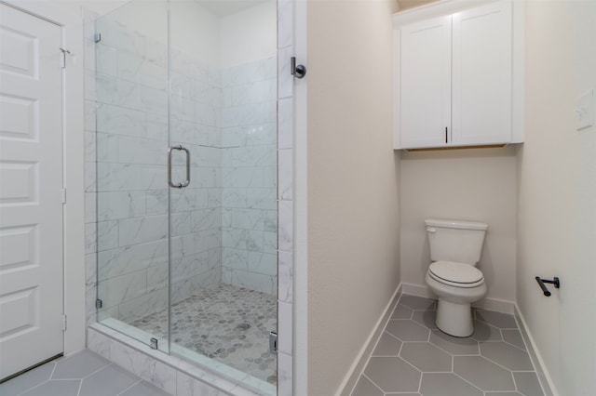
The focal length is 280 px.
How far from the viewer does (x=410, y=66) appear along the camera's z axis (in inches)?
89.4

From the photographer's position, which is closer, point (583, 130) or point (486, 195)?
point (583, 130)

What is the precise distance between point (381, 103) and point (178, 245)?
197cm

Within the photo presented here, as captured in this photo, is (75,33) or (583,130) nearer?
(583,130)

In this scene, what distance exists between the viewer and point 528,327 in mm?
1831

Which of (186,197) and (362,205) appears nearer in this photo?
(362,205)

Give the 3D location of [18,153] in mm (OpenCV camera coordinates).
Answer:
(-1518, -240, 1507)

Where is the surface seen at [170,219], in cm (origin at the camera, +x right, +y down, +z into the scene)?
(-92, 16, 201)

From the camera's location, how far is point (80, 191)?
177cm

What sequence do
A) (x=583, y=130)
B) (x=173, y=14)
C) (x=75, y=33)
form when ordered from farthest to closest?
(x=173, y=14) → (x=75, y=33) → (x=583, y=130)

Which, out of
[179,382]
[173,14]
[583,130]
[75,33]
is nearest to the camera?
[583,130]

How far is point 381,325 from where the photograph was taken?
6.49 ft

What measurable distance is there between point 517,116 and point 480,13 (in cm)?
81

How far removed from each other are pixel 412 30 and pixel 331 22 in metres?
1.42

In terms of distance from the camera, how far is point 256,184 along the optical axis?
256 centimetres

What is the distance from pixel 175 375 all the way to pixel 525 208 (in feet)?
7.85

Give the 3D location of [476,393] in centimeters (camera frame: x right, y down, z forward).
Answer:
(90, 99, 140)

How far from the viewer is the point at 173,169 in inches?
88.1

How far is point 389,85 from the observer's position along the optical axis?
88.4 inches

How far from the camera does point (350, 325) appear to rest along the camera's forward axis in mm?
1462

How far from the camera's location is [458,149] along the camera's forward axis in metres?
2.39

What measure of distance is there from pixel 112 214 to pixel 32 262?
49 cm

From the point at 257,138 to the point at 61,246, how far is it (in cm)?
160
